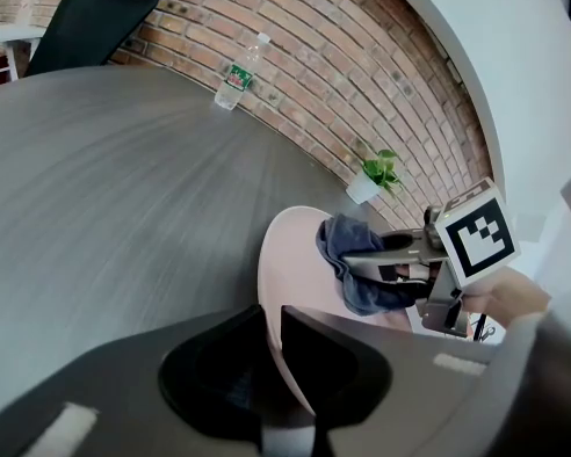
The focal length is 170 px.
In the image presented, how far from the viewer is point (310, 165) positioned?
0.546m

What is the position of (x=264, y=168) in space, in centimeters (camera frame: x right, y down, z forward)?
(-3.8, -10.9, 30.5)

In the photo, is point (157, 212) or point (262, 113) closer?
point (157, 212)

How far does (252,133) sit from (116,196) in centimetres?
37.1

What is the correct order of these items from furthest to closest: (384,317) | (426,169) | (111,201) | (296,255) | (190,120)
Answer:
(426,169), (190,120), (384,317), (296,255), (111,201)

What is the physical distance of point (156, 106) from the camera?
213mm

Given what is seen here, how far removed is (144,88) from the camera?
0.224 meters

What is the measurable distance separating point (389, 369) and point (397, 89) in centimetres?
80.1

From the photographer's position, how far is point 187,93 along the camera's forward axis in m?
0.333

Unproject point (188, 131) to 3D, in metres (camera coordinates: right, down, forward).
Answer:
(-0.149, -0.151, 0.226)

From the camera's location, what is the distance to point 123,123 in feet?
0.475

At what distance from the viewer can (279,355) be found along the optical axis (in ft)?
0.316

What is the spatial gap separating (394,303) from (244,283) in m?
0.184

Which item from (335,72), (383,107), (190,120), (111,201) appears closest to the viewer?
(111,201)

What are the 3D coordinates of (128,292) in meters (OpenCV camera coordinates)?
(-0.092, 0.039, 0.077)

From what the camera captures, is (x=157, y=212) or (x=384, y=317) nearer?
(x=157, y=212)

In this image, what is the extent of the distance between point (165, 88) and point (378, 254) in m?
0.520

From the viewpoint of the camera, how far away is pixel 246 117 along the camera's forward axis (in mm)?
480

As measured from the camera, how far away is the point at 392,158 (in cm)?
54.9

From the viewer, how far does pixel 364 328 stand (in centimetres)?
7.0

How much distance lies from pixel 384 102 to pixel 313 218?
629 millimetres

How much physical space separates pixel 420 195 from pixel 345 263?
87.4cm

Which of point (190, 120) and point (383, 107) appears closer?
point (190, 120)
